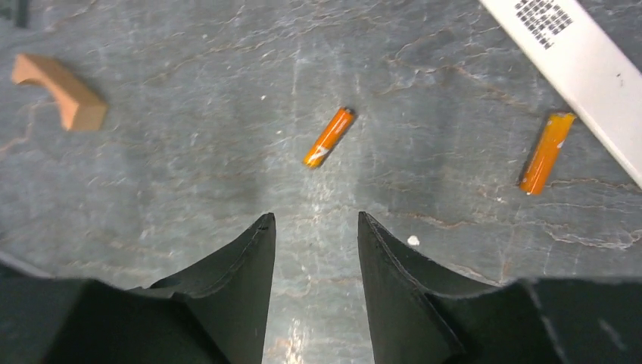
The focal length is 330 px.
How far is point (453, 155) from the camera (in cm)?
18.8
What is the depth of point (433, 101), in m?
0.187
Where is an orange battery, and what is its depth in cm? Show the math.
Location: (340, 124)
Edge pixels: (309, 166), (350, 109)
Apparent span = √((350 − 309)² + (166 − 109)²) = 70 px
Physical span ≈ 4.4 cm
Distance from the camera = focal length × physical span / apparent span = 330 × 4.4 / 70 = 20.7 cm
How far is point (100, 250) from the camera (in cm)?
30.7
